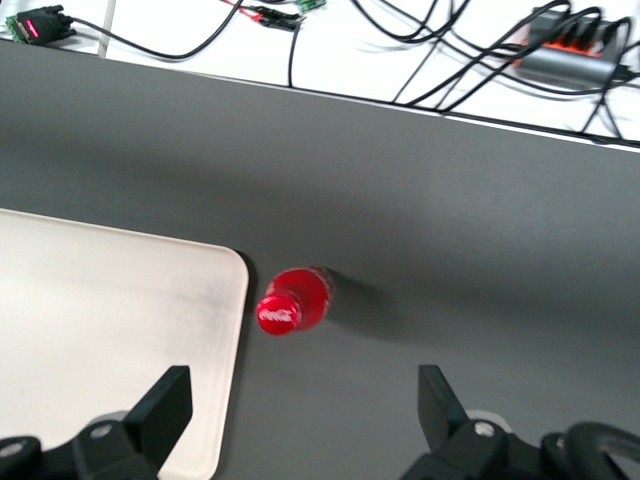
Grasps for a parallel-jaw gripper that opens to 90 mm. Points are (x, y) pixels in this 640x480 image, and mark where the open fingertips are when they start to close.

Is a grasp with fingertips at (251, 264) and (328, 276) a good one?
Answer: No

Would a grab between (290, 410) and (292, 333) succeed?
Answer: No

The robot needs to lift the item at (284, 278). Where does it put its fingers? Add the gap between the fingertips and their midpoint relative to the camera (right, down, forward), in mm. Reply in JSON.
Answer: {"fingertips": [[267, 274], [320, 327]], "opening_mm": 53, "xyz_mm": [-22, 43, 272]}

